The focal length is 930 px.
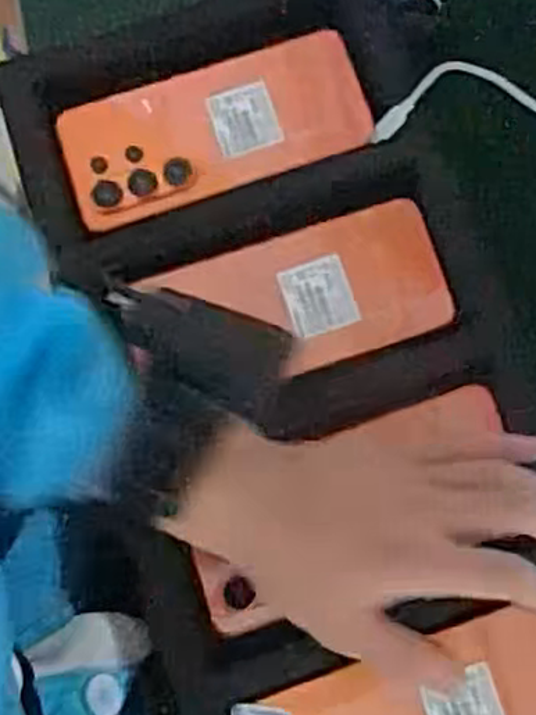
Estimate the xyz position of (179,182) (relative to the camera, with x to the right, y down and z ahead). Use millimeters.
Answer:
(-47, -97, 522)

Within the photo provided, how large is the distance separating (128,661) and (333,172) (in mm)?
271

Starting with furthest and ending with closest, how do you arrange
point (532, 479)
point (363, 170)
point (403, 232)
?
1. point (403, 232)
2. point (363, 170)
3. point (532, 479)

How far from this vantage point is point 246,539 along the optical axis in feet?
1.299

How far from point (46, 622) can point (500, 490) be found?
0.216m

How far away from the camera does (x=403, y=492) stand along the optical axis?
40.0 centimetres

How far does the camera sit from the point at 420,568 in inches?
15.26

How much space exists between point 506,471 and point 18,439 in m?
0.197

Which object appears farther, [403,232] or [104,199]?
[403,232]

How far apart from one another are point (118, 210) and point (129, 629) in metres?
0.218

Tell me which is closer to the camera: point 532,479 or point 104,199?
point 532,479

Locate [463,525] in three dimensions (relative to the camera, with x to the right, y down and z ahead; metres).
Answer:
(0.082, 0.070, 0.387)

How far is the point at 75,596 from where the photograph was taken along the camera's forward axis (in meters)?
0.481

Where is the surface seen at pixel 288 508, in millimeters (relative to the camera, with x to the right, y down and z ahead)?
(10, 63, 398)

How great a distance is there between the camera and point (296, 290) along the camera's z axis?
50.3 cm

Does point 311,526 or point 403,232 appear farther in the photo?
point 403,232

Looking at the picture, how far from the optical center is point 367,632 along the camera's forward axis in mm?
400

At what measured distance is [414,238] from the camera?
1065mm

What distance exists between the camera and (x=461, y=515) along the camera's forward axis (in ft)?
1.272

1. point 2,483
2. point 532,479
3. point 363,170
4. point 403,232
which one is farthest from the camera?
point 403,232

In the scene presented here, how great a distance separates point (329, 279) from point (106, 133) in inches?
6.01

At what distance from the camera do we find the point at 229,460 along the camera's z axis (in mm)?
401

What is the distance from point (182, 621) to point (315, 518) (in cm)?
13.1
